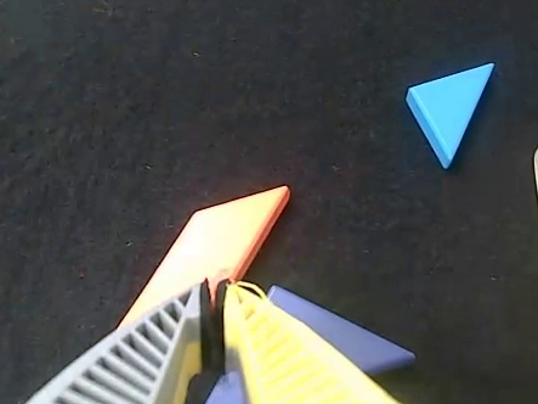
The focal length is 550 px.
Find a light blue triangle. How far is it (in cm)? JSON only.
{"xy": [449, 108], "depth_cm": 20.2}
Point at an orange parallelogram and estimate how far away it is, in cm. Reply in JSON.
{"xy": [224, 240], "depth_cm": 19.1}
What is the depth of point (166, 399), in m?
0.104
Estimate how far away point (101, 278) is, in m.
0.199
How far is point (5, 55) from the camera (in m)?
0.256
